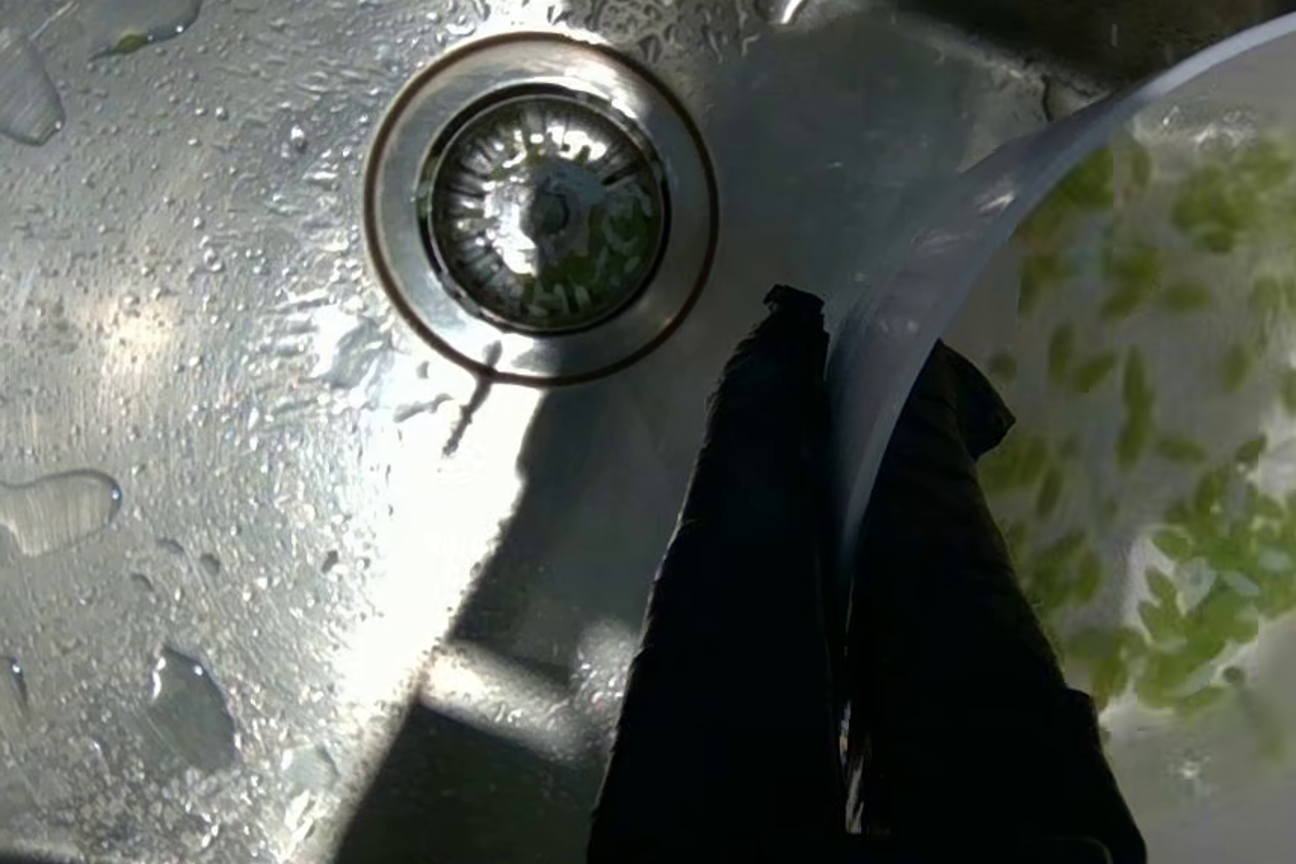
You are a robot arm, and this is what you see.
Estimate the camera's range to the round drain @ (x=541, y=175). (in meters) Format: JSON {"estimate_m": 0.342}
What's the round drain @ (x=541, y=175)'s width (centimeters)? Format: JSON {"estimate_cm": 11.9}
